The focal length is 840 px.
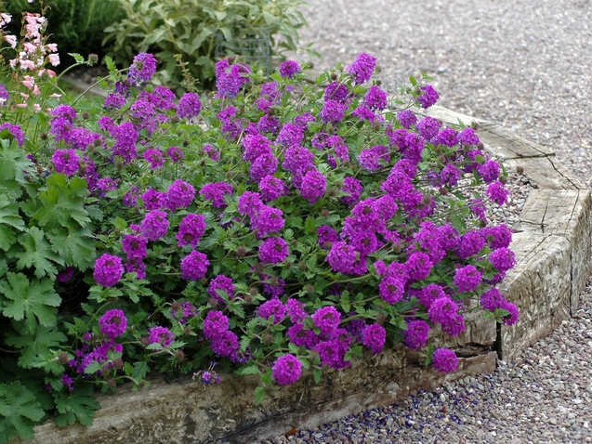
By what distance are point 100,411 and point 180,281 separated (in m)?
0.54

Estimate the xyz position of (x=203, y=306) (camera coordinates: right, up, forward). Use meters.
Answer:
(-0.30, -0.27, 2.73)

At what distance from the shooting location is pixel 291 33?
5937mm

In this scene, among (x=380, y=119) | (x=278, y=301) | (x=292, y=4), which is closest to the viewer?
(x=278, y=301)

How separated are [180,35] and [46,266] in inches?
145

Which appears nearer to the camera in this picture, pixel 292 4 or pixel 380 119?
pixel 380 119

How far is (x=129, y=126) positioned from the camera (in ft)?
9.43

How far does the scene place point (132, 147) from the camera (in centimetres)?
293

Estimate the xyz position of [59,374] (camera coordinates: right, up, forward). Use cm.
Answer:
(-72, -47, 254)

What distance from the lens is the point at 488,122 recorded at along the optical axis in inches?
195

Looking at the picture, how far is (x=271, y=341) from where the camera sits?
8.62 feet

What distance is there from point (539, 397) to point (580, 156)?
2.23 metres

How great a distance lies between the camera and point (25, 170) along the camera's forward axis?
107 inches

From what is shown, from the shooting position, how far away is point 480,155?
3.20m

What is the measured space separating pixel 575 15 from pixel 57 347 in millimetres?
6163

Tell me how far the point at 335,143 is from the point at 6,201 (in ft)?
3.96

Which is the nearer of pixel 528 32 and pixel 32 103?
pixel 32 103

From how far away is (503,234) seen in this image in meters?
3.05

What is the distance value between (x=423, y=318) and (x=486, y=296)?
24 centimetres

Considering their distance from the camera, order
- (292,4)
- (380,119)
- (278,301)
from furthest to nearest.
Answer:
(292,4), (380,119), (278,301)

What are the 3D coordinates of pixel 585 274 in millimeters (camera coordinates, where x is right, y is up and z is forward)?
(1329, -241, 3854)

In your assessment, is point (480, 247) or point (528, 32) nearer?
point (480, 247)

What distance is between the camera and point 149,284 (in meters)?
2.88
